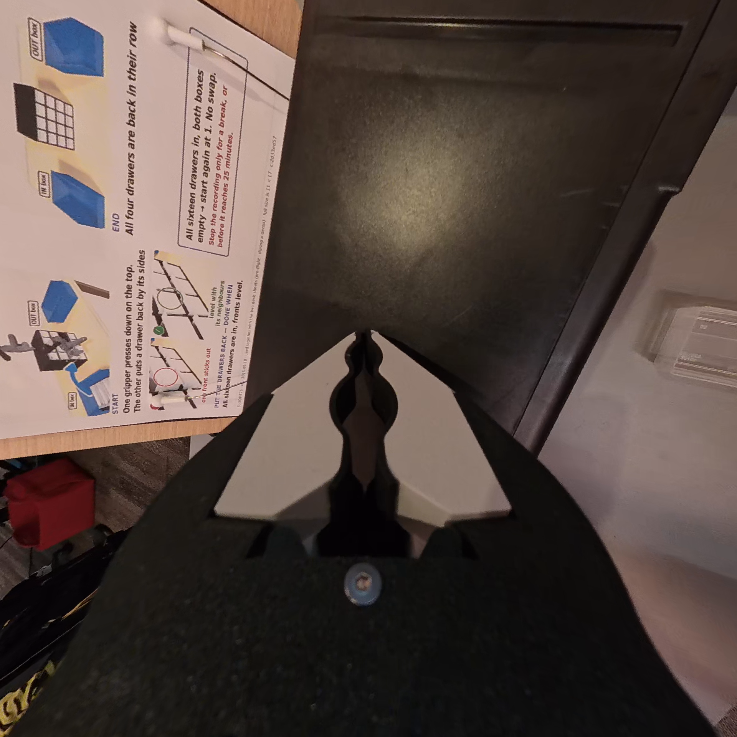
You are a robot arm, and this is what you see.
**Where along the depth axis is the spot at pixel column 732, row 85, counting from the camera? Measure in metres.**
approximately 0.093 metres

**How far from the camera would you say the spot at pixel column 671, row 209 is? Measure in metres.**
approximately 0.261 metres

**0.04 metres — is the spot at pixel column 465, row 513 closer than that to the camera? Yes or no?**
no

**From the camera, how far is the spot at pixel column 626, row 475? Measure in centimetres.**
approximately 31.2 centimetres

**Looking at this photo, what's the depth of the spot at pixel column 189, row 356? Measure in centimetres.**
approximately 25.3 centimetres

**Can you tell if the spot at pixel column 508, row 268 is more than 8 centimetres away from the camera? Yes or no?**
yes

